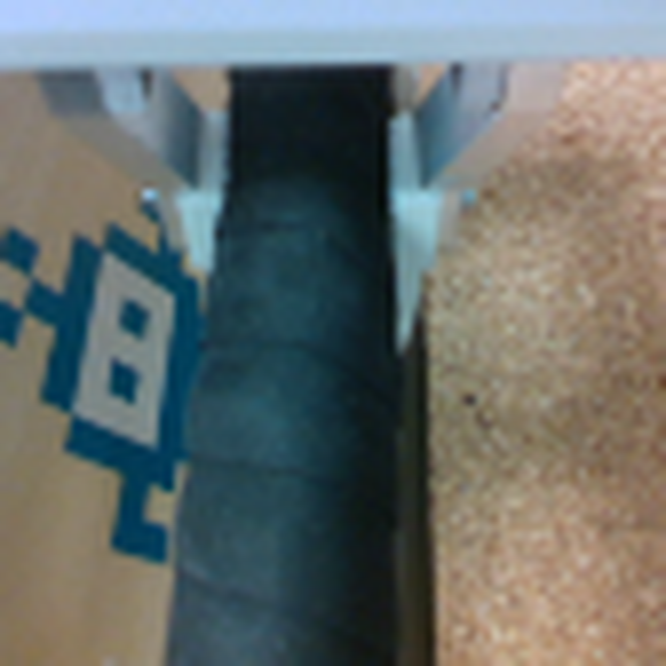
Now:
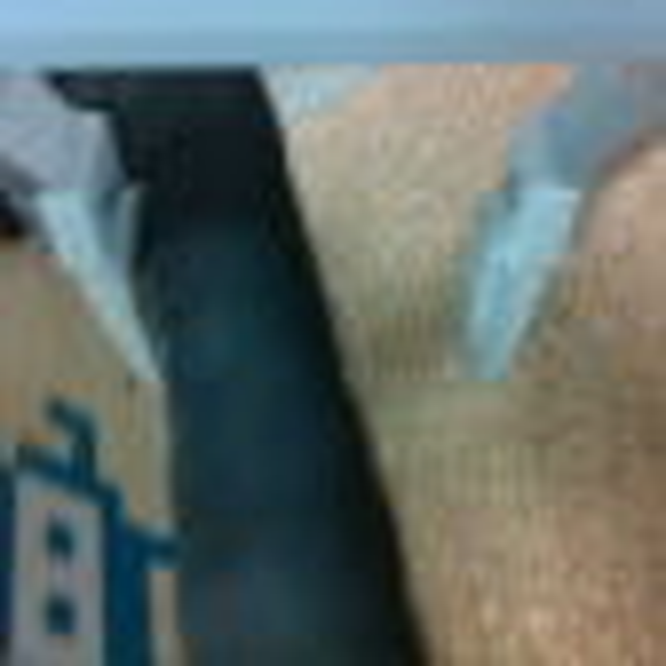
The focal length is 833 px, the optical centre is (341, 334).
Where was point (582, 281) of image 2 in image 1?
out of view
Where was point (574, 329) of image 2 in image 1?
out of view
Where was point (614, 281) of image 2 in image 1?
out of view
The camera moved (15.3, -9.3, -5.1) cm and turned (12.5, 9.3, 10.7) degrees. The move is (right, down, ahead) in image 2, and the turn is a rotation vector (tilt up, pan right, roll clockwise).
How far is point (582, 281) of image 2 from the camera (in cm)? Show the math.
Match in image 1: out of view, so can't triangulate
Depth by eye ≈ 28.6 cm
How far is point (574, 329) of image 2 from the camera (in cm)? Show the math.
Match in image 1: out of view, so can't triangulate
Depth by eye ≈ 28.0 cm
